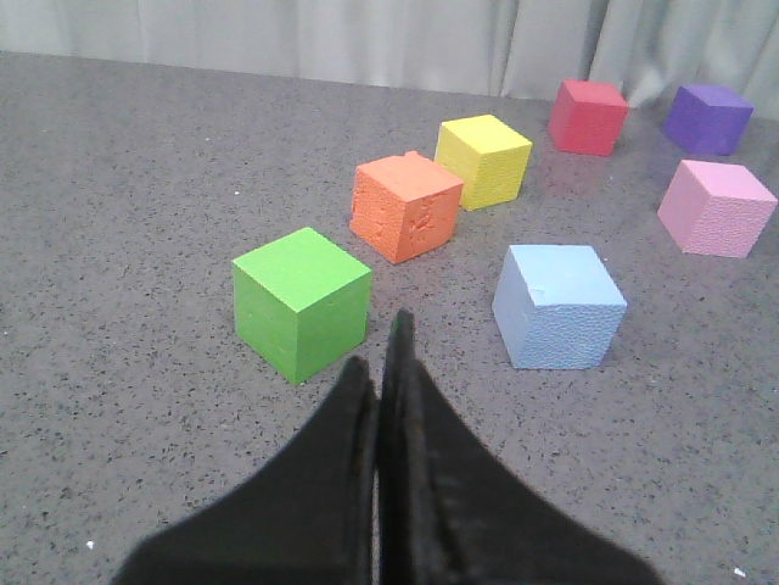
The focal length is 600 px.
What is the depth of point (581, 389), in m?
0.389
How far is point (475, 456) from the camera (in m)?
0.083
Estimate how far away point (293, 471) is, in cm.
7.7
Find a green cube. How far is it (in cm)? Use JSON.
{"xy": [301, 293], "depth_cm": 33.8}
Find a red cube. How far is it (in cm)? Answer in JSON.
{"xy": [588, 110], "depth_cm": 63.3}
